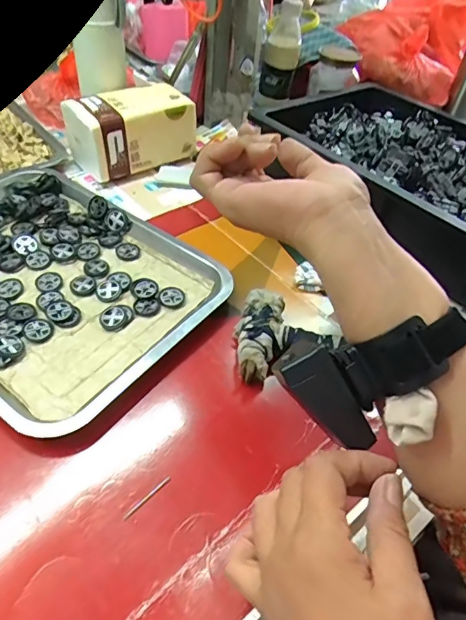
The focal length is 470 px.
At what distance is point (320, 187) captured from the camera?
0.943ft

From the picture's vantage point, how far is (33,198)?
583 mm

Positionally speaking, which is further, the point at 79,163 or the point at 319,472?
the point at 79,163

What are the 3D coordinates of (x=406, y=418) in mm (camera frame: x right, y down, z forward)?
(93, 58, 254)

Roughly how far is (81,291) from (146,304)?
0.235 ft

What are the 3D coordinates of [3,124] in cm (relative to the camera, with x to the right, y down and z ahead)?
(-33.3, -27.0, 68.5)

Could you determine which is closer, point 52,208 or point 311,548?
point 311,548

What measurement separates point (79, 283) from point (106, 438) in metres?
0.185

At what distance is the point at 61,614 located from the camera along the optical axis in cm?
30.4

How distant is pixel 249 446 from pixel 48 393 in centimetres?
18.1

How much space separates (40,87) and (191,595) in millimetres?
756

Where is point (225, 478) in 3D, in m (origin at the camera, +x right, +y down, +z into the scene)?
(-0.006, 0.136, 0.378)

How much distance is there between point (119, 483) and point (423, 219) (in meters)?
0.389

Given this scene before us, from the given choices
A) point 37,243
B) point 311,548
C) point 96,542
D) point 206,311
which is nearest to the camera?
point 311,548

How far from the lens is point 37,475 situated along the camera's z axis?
0.366 metres

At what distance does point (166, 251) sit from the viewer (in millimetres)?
543

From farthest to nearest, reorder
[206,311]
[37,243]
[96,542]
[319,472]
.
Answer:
[37,243]
[206,311]
[96,542]
[319,472]

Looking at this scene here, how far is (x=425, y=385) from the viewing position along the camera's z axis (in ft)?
0.847

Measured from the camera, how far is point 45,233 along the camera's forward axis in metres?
0.549

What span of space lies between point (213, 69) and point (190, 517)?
2.088 feet

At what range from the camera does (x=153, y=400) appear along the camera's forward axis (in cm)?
42.3

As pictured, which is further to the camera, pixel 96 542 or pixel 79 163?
pixel 79 163

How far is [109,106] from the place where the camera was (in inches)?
23.99
